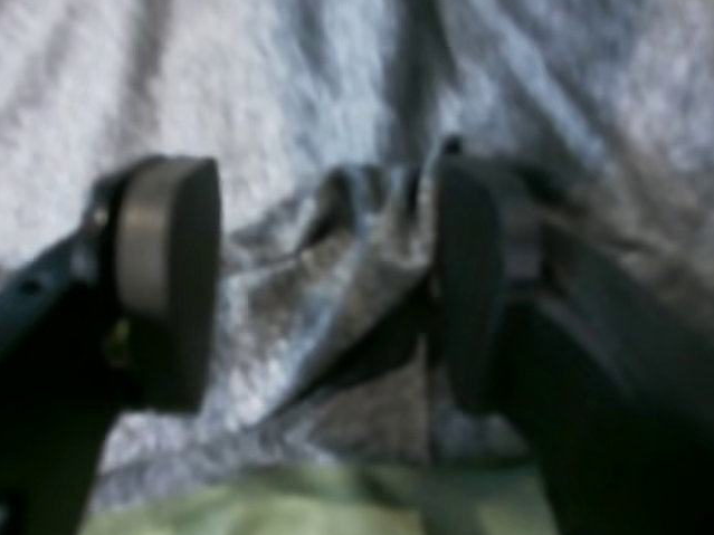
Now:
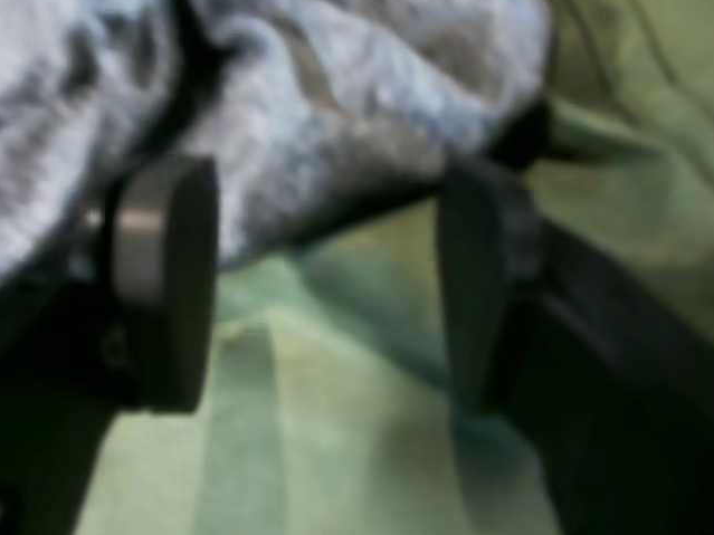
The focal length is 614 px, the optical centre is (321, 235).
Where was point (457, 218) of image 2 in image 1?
on the gripper
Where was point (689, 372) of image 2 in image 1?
on the gripper
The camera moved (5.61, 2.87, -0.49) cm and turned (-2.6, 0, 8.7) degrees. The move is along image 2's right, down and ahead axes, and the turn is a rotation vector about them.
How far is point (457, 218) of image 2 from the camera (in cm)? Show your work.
Same point in image 1: it moves with the camera, so can't triangulate
Depth ≈ 9.8 cm
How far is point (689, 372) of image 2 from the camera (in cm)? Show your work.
Same point in image 1: it moves with the camera, so can't triangulate
Depth ≈ 6.1 cm
